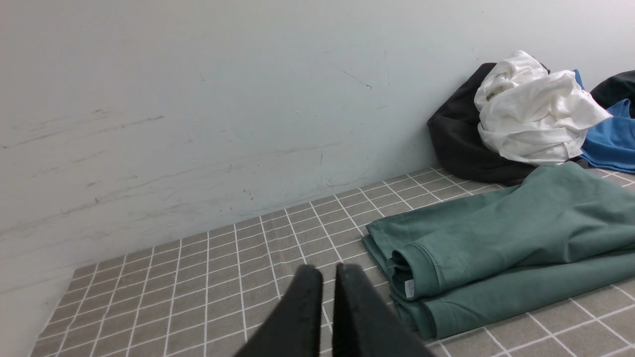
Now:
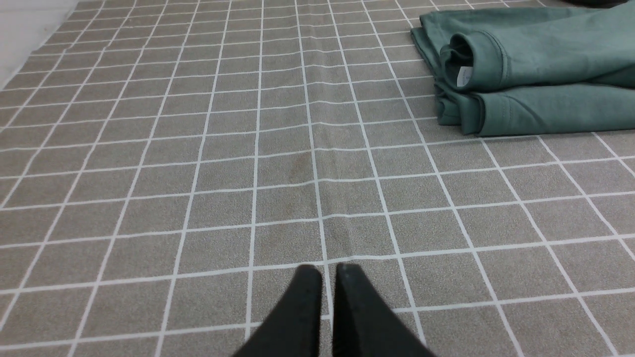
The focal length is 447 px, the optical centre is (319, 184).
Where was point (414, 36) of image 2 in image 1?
[365, 244]
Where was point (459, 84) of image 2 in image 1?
[408, 295]
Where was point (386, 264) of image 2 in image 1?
out of view
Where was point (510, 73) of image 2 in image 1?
[444, 280]
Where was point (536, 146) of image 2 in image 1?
[484, 338]
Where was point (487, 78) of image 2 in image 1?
[427, 288]
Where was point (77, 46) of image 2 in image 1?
[79, 318]
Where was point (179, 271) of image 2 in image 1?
out of view
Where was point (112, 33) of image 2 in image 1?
[109, 297]
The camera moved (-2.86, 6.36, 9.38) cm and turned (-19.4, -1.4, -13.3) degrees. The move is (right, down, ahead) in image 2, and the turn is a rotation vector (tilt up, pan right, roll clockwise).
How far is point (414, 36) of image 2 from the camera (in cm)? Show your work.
Same point in image 1: (365, 244)
Lens distortion: small
With the camera's turn undone = (365, 244) rotated by (19.4, 1.4, 13.3) degrees = (379, 103)
Parallax in y = 103 - 36 = 67 px
Pixels from centre = 103 - 184 = -81 px
Depth = (focal length * move down - pixels from centre * move ahead) / parallax = (447 * 6.36 - (-81) * 9.38) / 67 = (2842.92 - (-759.78)) / 67 = 3602.7 / 67 = 53.8 cm
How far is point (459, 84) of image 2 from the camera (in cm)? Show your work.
Same point in image 1: (408, 295)
Lens distortion: small
With the camera's turn undone = (408, 295) rotated by (19.4, 1.4, 13.3) degrees = (406, 161)
Parallax in y = 161 - 84 = 77 px
Pixels from centre = 161 - 184 = -23 px
Depth = (focal length * move down - pixels from centre * move ahead) / parallax = (447 * 6.36 - (-23) * 9.38) / 77 = (2842.92 - (-215.74)) / 77 = 3058.66 / 77 = 39.7 cm
